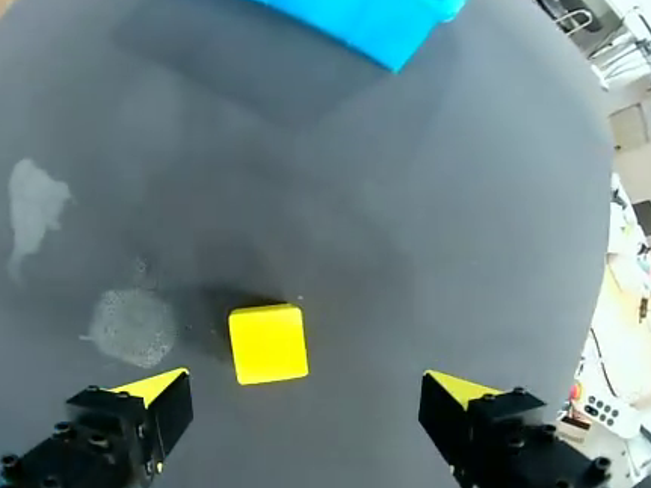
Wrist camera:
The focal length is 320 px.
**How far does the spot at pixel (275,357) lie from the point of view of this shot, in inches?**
Approximately 4.8 inches.

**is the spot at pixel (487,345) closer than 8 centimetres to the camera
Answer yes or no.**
No.

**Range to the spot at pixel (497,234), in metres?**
Approximately 0.202 metres.

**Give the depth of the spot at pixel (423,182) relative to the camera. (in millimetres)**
Approximately 191 millimetres.

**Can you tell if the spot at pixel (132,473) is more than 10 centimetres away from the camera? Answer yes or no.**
No.

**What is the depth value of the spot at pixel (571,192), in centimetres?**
Approximately 24.0 centimetres.

